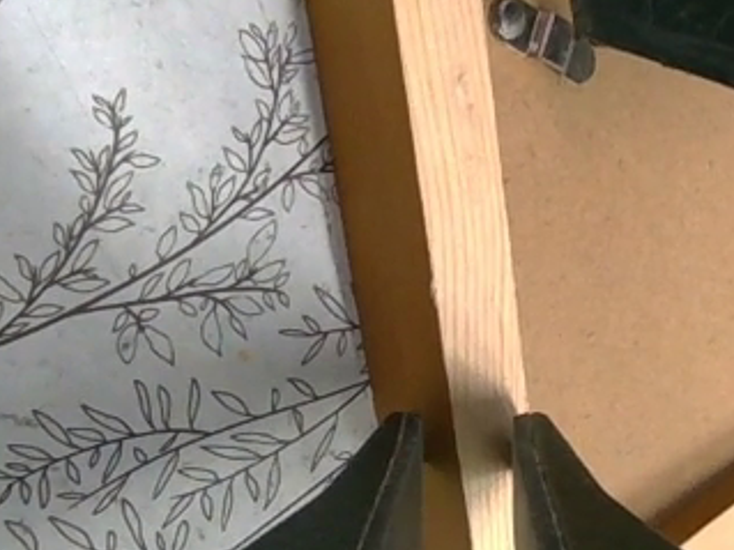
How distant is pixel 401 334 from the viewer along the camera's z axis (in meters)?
0.15

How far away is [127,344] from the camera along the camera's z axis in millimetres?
134

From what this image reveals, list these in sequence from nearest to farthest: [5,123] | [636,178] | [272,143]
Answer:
1. [5,123]
2. [272,143]
3. [636,178]

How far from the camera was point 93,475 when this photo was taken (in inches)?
5.28

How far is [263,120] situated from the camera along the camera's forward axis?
0.459ft

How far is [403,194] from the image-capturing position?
0.14 meters

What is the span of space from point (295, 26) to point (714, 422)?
12.0 centimetres

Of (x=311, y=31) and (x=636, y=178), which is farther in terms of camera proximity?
(x=636, y=178)

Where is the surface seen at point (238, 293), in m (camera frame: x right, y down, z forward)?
(-0.018, 0.003, 0.142)

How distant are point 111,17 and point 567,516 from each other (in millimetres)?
80

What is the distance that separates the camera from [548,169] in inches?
6.28

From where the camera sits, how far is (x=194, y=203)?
136 millimetres

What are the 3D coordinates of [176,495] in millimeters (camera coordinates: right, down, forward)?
(-26, 31, 142)

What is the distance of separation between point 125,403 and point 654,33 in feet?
0.28

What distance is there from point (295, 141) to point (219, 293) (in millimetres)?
24

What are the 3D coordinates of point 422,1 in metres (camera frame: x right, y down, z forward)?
(0.007, -0.035, 0.127)

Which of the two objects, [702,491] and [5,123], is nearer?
[5,123]

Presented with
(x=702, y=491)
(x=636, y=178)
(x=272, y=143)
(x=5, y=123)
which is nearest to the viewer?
(x=5, y=123)

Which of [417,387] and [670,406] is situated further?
[670,406]

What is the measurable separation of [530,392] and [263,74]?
0.228 feet

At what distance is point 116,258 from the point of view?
0.13 metres

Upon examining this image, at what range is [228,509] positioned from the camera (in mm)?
147

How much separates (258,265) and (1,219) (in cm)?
3.5
